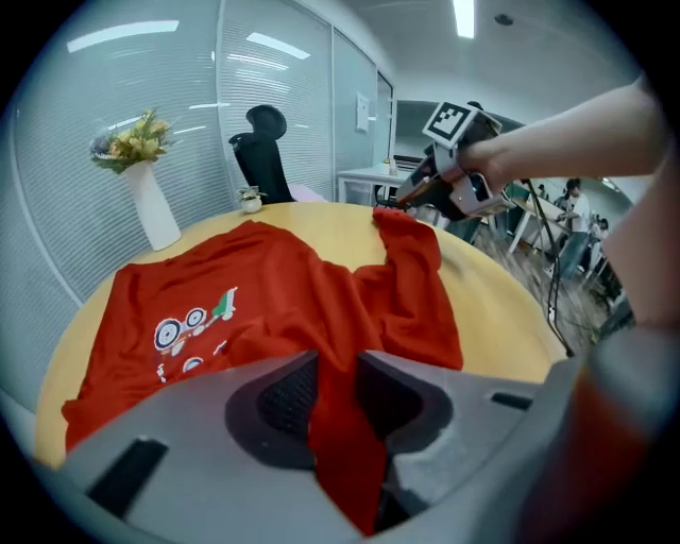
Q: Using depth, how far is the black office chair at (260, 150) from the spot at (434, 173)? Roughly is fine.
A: ~64 cm.
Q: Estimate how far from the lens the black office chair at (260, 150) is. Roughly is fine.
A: ~51 cm.
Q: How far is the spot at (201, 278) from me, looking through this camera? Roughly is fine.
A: ~19 cm.
